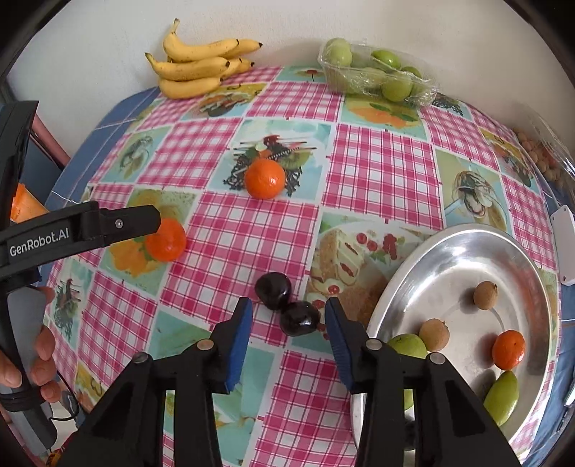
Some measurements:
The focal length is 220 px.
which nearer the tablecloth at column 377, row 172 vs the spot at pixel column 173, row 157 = the tablecloth at column 377, row 172
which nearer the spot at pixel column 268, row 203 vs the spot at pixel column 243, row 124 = the spot at pixel column 268, row 203
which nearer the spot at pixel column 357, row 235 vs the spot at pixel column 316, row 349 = the spot at pixel column 316, row 349
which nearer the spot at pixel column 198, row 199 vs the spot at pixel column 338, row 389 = the spot at pixel column 338, row 389
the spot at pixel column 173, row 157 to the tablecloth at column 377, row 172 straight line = 25.2 centimeters
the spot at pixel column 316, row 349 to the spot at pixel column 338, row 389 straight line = 3.7 centimeters
